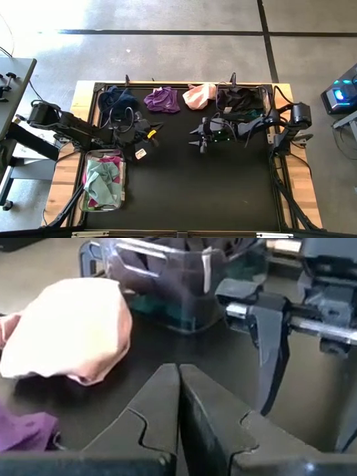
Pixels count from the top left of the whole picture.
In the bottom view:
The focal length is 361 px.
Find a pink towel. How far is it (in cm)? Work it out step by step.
Position in the image: (68, 328)
Opposite edges: (1, 359), (130, 314)
Size in pixels = √((130 − 1)² + (359 − 314)²) = 137 px
Physical size ≈ 13.7 cm
Distance = focal length × physical size ÷ size in pixels = 361 × 13.7 ÷ 137 = 36.1 cm
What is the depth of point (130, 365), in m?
0.379
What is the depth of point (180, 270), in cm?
38.7
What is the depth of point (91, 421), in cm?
31.2
